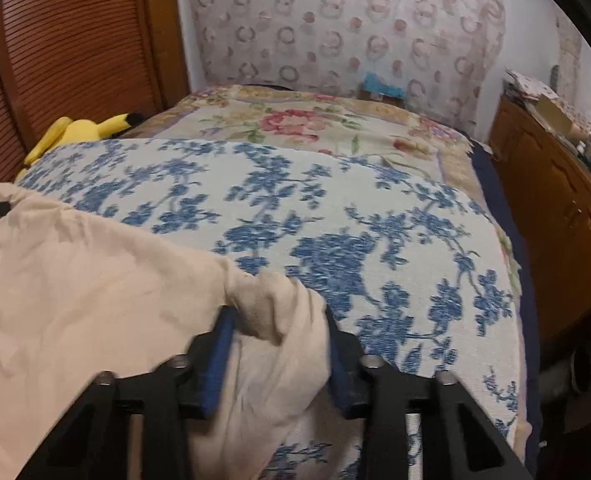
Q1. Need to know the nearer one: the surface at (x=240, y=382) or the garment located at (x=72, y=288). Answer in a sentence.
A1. Between the surface at (x=240, y=382) and the garment located at (x=72, y=288), the one more in the foreground is the surface at (x=240, y=382).

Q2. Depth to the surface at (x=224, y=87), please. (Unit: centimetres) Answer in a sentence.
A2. The camera sees the surface at (x=224, y=87) at a depth of 114.1 cm.

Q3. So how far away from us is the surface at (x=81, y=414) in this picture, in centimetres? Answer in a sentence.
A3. Seen from the camera, the surface at (x=81, y=414) lies at a depth of 3.9 cm.

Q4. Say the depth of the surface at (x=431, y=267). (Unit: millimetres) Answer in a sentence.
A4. The estimated depth of the surface at (x=431, y=267) from the camera is 152 mm.

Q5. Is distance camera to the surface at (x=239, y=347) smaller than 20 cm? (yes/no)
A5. yes

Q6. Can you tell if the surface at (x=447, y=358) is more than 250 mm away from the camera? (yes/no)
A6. no

